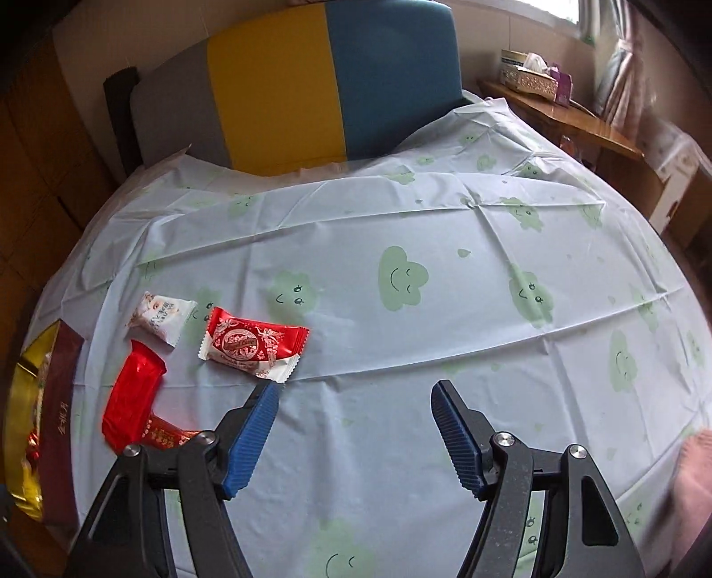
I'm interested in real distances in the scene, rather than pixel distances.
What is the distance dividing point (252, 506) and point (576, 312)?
0.32 m

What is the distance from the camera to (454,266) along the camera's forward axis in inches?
9.38

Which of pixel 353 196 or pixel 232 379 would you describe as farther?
pixel 353 196

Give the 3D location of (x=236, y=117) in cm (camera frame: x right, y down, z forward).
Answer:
(-35.7, -59.0, 62.5)

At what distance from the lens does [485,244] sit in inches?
9.79

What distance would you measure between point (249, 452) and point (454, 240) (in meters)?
0.25

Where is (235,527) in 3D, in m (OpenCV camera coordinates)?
(-0.084, 0.153, 0.134)

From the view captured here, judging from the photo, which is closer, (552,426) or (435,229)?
(552,426)

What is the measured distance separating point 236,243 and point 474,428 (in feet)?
0.96

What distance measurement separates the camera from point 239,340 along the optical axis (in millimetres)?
203

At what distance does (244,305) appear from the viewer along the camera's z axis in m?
0.24

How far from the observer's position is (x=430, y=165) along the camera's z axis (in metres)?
0.53

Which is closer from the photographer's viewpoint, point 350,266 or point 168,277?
point 350,266

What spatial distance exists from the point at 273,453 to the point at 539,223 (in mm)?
355

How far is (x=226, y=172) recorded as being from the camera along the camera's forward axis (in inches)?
25.82

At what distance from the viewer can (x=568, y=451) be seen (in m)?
0.06

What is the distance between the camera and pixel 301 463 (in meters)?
0.16

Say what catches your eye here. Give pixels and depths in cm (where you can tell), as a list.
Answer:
- wooden sideboard [579,120]
- white packet [163,316]: 22.6 cm
- red-and-white packet [252,349]: 19.9 cm
- red packet [131,405]: 17.4 cm
- tissue box [530,76]
